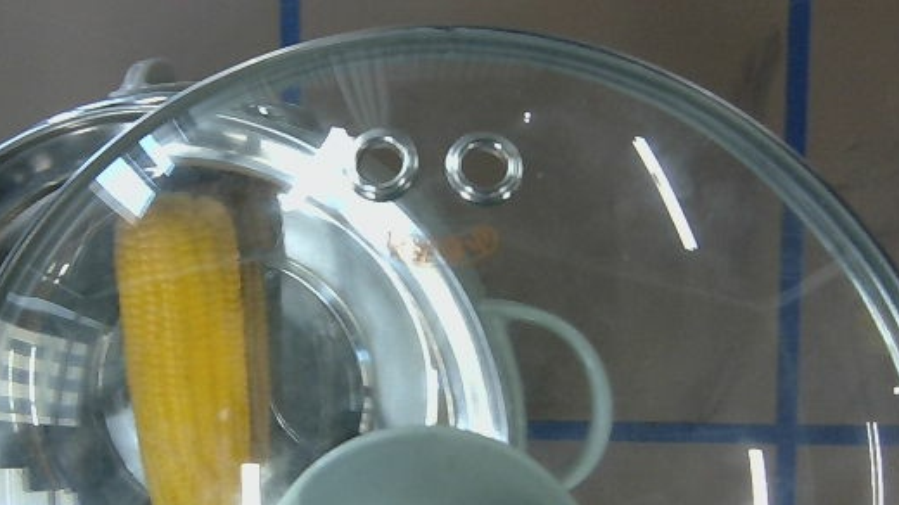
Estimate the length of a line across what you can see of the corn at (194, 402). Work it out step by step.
Physical span ≈ 4.2 cm
Endpoints: (133, 409), (252, 397)
Apparent span = √((252 − 133)² + (409 − 397)²) = 120 px
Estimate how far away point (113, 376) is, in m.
0.241
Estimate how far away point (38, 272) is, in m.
0.202
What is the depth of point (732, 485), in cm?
39.2
